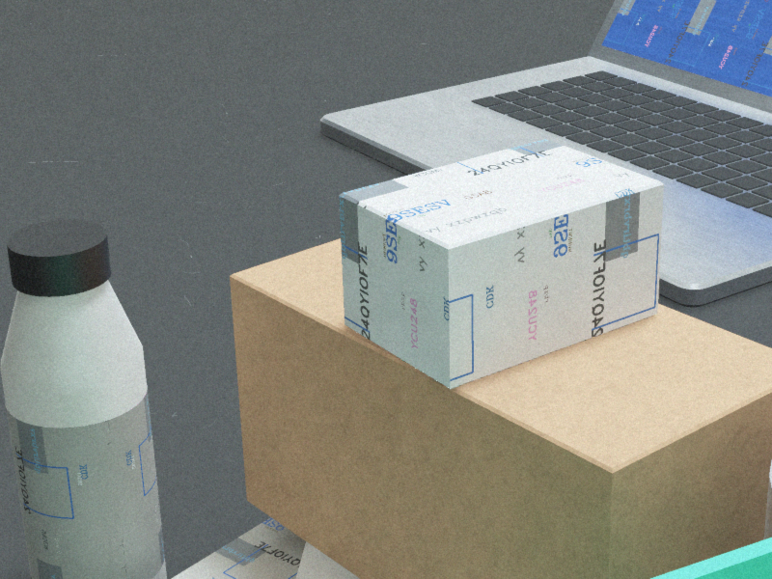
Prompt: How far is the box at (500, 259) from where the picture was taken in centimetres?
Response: 39.6 cm

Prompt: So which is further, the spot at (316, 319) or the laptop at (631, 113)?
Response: The laptop at (631, 113)

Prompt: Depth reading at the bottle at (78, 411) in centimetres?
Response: 45.8 cm

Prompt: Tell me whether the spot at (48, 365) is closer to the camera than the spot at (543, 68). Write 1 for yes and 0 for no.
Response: 1

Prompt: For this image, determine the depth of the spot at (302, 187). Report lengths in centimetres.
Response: 87.7 cm

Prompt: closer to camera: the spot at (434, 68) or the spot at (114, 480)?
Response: The spot at (114, 480)

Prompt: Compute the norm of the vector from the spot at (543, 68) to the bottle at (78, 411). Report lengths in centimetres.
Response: 65.2 cm

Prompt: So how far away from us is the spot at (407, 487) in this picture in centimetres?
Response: 43.3 cm

